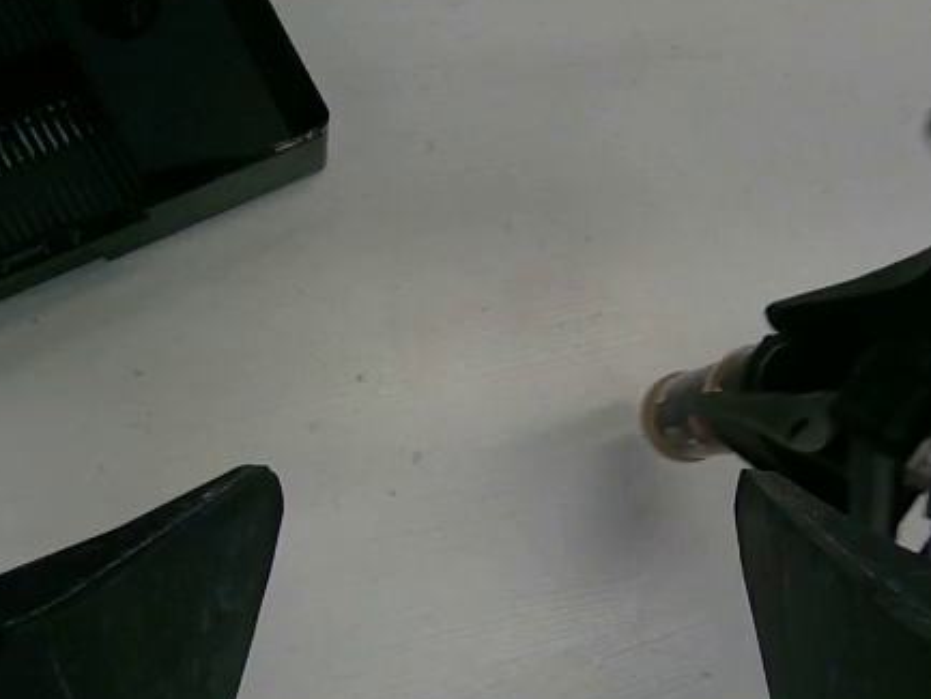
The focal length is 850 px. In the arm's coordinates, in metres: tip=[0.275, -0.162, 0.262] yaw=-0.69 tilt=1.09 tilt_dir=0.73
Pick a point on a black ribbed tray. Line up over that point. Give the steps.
Black ribbed tray: pixel (84, 82)
Going straight down, the gripper lands at: (375, 520)
Gap right in the image ≈ -0.131 m
Gap up in the image ≈ 0.177 m
Image right, in the arm's axes = (cos(yaw), sin(yaw)) = (cos(-0.69), sin(-0.69)) = (0.771, -0.637)
Image up, in the arm's axes = (-sin(yaw), cos(yaw)) = (0.637, 0.771)
Move = gap right × image right + gap up × image up = -0.131 × (0.771, -0.637) + 0.177 × (0.637, 0.771) = (0.012, 0.220) m
Target = tip + move = (0.275, -0.162) + (0.012, 0.220) = (0.287, 0.058) m
Distance to move = √(0.012² + 0.220²) = 0.220 m
Lined up before moving (within 0.02 m)? 0.220 ≥ 0.02, so no
